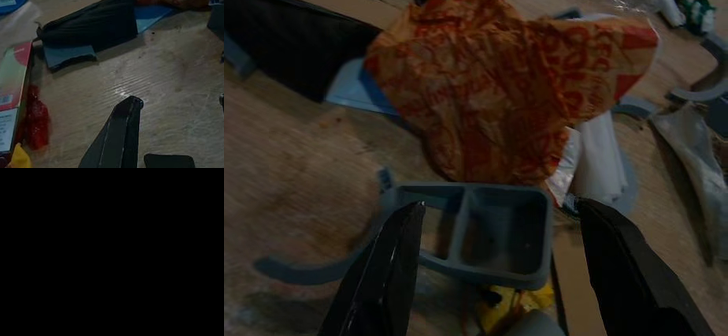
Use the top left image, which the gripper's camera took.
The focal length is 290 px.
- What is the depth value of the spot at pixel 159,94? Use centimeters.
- About 24.3 centimeters.
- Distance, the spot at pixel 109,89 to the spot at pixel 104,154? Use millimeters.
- About 187 millimeters.
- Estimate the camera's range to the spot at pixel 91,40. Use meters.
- About 0.294 meters.
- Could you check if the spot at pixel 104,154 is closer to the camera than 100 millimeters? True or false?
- True.
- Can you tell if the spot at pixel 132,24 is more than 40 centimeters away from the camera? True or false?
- False.
